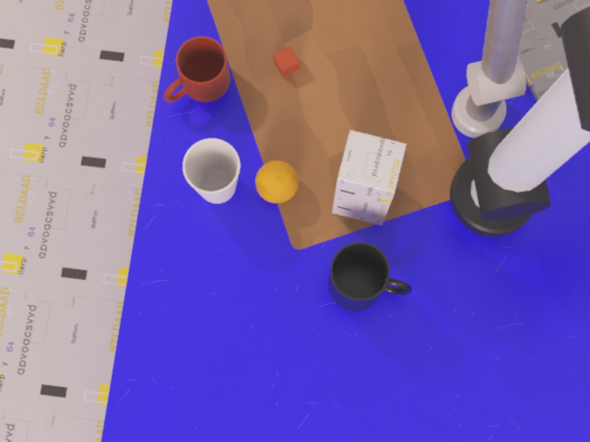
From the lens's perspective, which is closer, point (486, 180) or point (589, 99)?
point (589, 99)

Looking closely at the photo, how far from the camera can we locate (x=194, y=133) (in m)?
1.51

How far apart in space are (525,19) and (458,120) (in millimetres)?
203

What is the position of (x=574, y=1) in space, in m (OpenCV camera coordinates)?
(0.431, -0.339, 1.540)

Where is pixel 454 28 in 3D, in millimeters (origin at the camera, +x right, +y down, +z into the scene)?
(245, -298, 1543)

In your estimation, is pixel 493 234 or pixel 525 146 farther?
pixel 493 234

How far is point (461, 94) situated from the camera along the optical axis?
4.864ft

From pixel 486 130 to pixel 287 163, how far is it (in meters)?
0.30

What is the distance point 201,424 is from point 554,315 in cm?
53.1

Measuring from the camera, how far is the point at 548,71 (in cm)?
151.5

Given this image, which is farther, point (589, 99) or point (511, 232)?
point (511, 232)

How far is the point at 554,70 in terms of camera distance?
1.51 meters

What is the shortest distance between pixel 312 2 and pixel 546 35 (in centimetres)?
36.2

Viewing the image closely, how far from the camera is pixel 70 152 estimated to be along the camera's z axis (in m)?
2.19

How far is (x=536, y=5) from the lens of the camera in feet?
5.05

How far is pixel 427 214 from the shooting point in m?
1.48

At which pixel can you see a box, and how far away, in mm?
[368, 177], 1286 mm

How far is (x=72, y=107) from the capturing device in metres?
2.21
